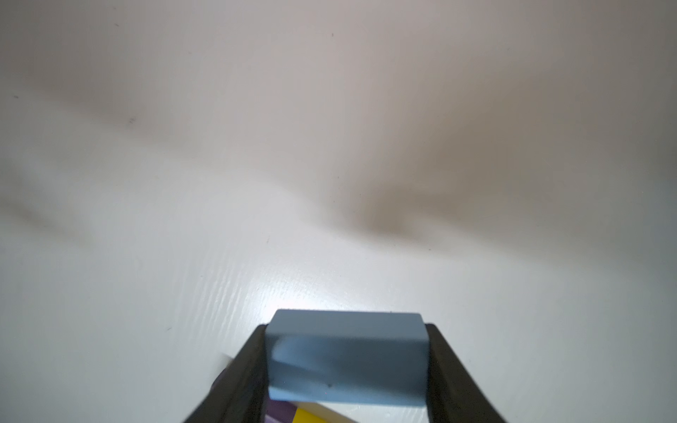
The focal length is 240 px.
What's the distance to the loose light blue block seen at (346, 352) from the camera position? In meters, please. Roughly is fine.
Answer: 0.08 meters
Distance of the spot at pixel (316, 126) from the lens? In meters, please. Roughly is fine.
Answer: 0.15 meters
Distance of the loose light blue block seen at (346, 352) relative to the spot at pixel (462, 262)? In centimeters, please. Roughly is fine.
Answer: 10 centimeters
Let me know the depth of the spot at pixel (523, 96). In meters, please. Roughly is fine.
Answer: 0.13 meters
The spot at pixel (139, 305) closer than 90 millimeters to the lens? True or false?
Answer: false
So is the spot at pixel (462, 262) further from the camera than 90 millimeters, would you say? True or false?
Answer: true
